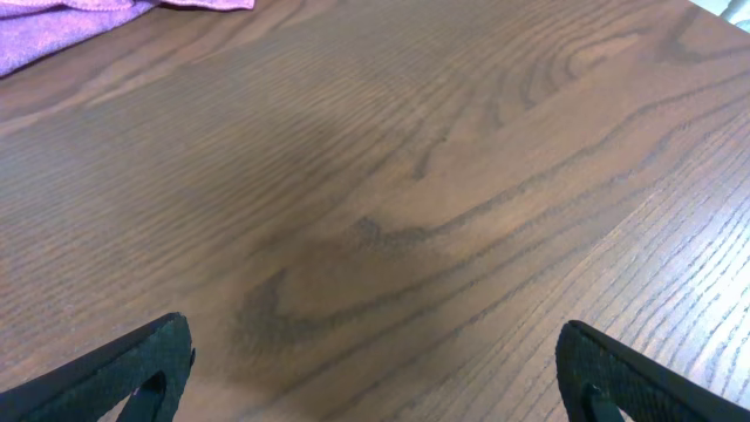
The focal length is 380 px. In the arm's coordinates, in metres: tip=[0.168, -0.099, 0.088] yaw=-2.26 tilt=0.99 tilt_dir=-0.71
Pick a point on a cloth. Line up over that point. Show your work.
Cloth: at (45, 25)
Where the gripper would land: (365, 393)
Offset right in the picture ≈ -0.233 m
Offset up in the picture ≈ 0.233 m
Picture right, in the arm's axes = (cos(yaw), sin(yaw)) = (cos(-2.26), sin(-2.26)) = (-0.636, -0.772)
Picture up, in the arm's axes = (-sin(yaw), cos(yaw)) = (0.772, -0.636)
Move = offset right × picture right + offset up × picture up = -0.233 × (-0.636, -0.772) + 0.233 × (0.772, -0.636) = (0.328, 0.032) m
Target = tip + move = (0.168, -0.099) + (0.328, 0.032) = (0.496, -0.067) m
Length of the move = √(0.328² + 0.032²) = 0.330 m
Lined up before the move (within 0.02 m)? 0.330 ≥ 0.02, so no
